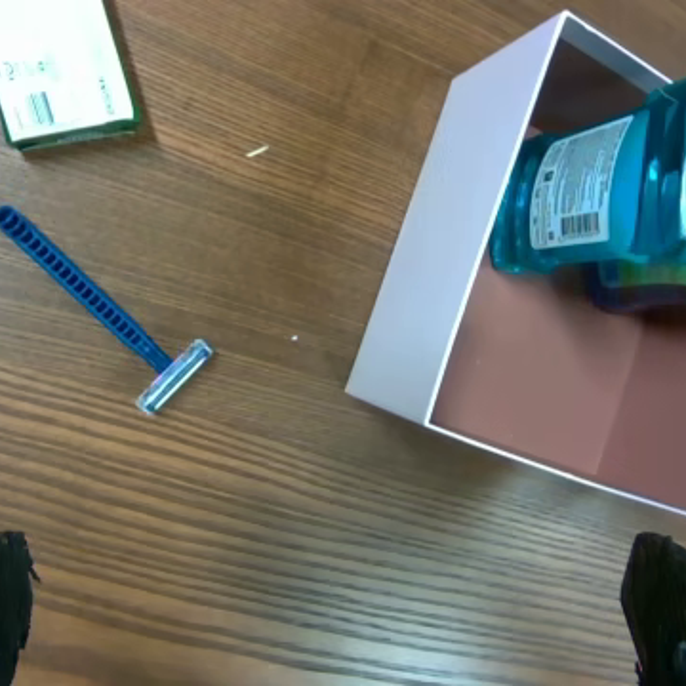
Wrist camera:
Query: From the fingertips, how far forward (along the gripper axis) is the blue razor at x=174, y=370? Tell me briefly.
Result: 19.3 cm from the fingertips.
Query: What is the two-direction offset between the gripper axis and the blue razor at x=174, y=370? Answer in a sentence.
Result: Move 7.5 cm left and 7.1 cm down.
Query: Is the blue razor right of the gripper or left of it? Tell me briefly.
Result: Confirmed: left.
